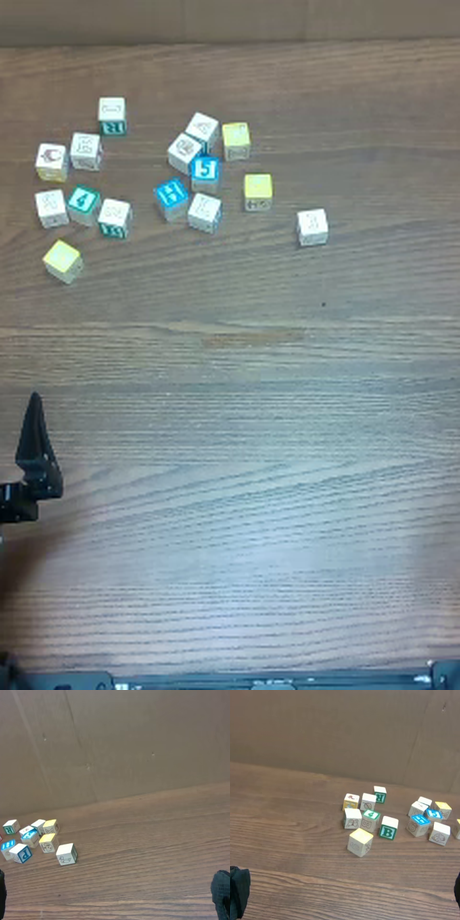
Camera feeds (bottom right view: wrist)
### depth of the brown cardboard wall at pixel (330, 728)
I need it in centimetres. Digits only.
57.0

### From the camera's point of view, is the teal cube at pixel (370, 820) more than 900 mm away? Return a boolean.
false

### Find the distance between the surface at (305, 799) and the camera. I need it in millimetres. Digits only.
479

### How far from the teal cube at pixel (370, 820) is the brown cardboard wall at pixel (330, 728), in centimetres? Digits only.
30.9

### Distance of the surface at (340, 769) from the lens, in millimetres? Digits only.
627

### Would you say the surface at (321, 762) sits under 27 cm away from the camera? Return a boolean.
false

